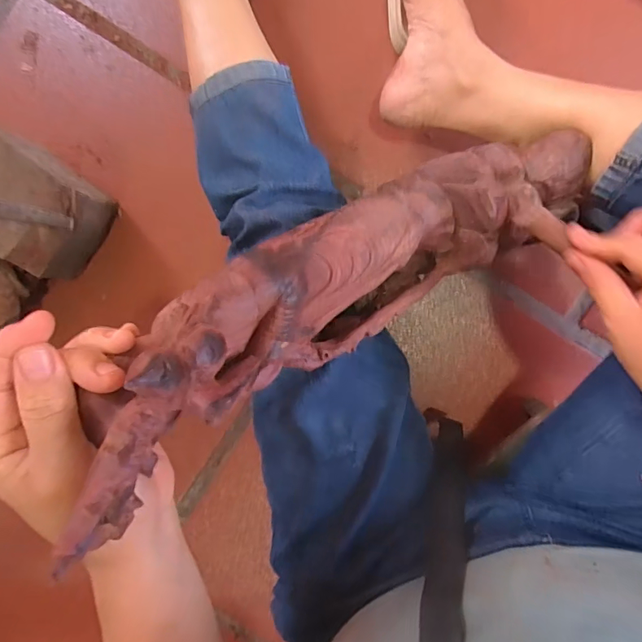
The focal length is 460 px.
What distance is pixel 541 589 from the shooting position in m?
0.28

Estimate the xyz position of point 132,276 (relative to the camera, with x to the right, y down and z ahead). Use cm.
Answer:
(-22.6, -5.4, 54.2)

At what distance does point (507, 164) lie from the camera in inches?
14.58

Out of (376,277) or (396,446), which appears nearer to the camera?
(376,277)

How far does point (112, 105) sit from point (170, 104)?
0.231ft

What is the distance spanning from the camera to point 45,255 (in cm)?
46.4

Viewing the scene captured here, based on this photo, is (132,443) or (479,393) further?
(479,393)

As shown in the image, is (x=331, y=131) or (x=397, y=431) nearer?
(x=397, y=431)

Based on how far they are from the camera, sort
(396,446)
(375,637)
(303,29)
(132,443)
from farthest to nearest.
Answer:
(303,29)
(396,446)
(375,637)
(132,443)

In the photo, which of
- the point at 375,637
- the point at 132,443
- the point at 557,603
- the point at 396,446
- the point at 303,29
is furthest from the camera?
the point at 303,29

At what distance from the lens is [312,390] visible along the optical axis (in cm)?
37.1

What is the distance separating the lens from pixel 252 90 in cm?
41.2

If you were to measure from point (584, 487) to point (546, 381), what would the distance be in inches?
6.86

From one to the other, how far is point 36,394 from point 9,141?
1.219 feet

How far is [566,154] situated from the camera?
369 millimetres

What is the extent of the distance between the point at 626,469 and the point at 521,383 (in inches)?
7.06

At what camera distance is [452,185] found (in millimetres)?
374

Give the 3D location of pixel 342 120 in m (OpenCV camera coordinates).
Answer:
(0.025, -0.230, 0.511)

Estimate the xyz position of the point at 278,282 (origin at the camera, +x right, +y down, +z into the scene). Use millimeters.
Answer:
(-24, -22, 262)

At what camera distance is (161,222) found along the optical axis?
1.748 ft

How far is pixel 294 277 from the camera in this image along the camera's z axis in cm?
26.7

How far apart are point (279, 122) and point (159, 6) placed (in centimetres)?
25.9

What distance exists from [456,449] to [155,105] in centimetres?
50.5
